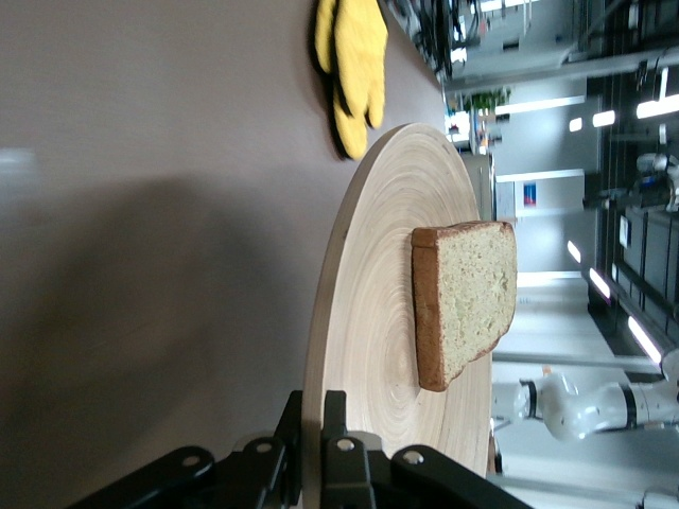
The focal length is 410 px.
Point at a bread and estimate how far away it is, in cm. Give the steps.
Location: (465, 260)
Opposite edges: (462, 223), (468, 362)
Size in pixels = sqrt((468 - 462)**2 + (362 - 223)**2) = 139 px
Physical size ~ 10.4 cm
Distance from the camera = focal length * physical size / size in pixels = 410 * 10.4 / 139 = 30.7 cm
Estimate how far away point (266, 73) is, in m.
0.335
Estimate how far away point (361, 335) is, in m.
0.219
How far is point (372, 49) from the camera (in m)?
0.515
